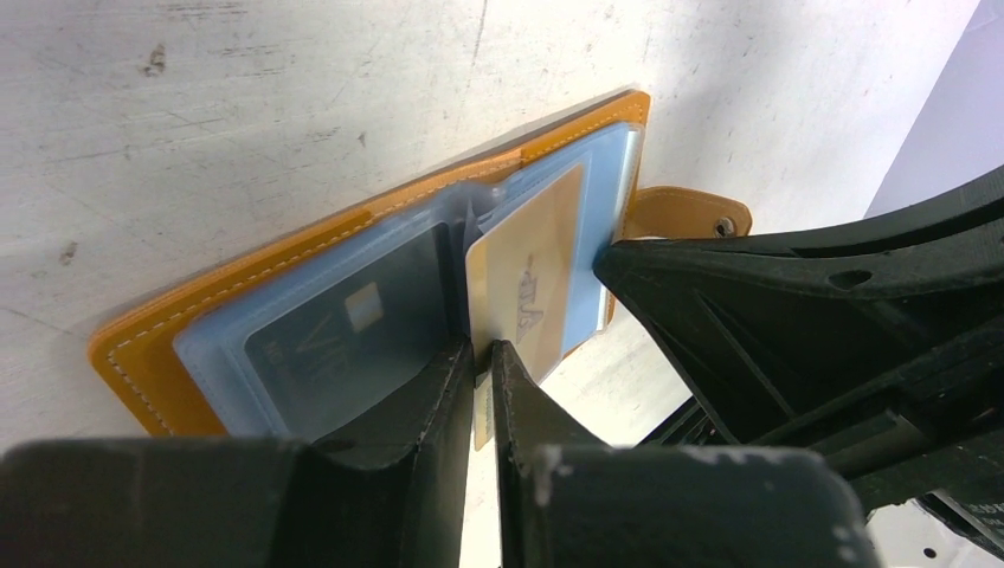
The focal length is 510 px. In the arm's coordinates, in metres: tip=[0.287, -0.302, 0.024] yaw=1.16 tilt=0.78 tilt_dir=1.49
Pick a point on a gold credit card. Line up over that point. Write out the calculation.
Gold credit card: pixel (532, 271)
Where the gripper would land: (450, 323)
Error right in the picture ≈ 0.023 m
Error up in the picture ≈ 0.015 m
Picture right, in the arm's axes = (cos(yaw), sin(yaw)) = (cos(1.16), sin(1.16)) = (0.399, 0.917)
Picture up, in the arm's axes = (-sin(yaw), cos(yaw)) = (-0.917, 0.399)
Move = error right × picture right + error up × picture up = 0.023 × (0.399, 0.917) + 0.015 × (-0.917, 0.399) = (-0.005, 0.027) m
New position = tip + move = (0.287, -0.302) + (-0.005, 0.027) = (0.282, -0.275) m
Length of the move = √((-0.005)² + 0.027²) = 0.027 m
Lined up before the move (within 0.02 m)? 0.027 ≥ 0.02, so no
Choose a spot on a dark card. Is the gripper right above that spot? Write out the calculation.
Dark card: pixel (330, 330)
Where the gripper would land: (450, 323)
Error right in the picture ≈ -0.038 m
Error up in the picture ≈ 0.026 m
Picture right, in the arm's axes = (cos(yaw), sin(yaw)) = (cos(1.16), sin(1.16)) = (0.399, 0.917)
Picture up, in the arm's axes = (-sin(yaw), cos(yaw)) = (-0.917, 0.399)
Move = error right × picture right + error up × picture up = -0.038 × (0.399, 0.917) + 0.026 × (-0.917, 0.399) = (-0.039, -0.024) m
New position = tip + move = (0.287, -0.302) + (-0.039, -0.024) = (0.248, -0.326) m
Length of the move = √((-0.039)² + (-0.024)²) = 0.046 m
Lined up (within 0.02 m)? 0.046 ≥ 0.02, so no
